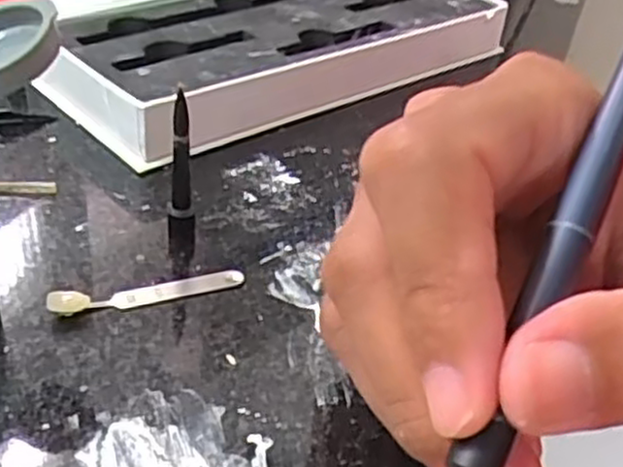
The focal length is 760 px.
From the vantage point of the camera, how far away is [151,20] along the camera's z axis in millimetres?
324

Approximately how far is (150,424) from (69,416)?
0.78 inches

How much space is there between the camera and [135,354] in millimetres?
198

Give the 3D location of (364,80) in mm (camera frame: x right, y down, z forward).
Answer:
(22, -65, 331)

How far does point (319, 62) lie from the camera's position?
30.6 centimetres

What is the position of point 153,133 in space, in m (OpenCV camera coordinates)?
(-0.055, -0.035, 0.265)

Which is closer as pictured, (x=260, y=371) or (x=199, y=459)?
(x=199, y=459)

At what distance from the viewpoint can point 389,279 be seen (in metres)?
0.13

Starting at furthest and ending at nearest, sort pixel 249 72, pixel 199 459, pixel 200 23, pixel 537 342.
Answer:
pixel 200 23, pixel 249 72, pixel 199 459, pixel 537 342

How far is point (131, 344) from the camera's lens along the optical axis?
19.9cm

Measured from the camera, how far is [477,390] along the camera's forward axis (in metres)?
0.12

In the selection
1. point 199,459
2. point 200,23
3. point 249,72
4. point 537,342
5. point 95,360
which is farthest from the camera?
point 200,23

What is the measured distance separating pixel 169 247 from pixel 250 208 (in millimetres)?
35

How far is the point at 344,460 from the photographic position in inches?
7.02

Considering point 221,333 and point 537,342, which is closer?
point 537,342

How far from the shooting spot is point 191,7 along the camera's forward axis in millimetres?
341

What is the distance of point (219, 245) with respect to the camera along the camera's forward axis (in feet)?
0.79

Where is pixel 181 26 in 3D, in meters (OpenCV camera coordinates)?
(-0.055, -0.087, 0.323)

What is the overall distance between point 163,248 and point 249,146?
0.07 m

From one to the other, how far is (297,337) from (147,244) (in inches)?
2.33

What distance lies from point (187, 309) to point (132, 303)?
0.051 feet

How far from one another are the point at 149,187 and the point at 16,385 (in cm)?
9.6

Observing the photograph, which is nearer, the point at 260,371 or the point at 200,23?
the point at 260,371
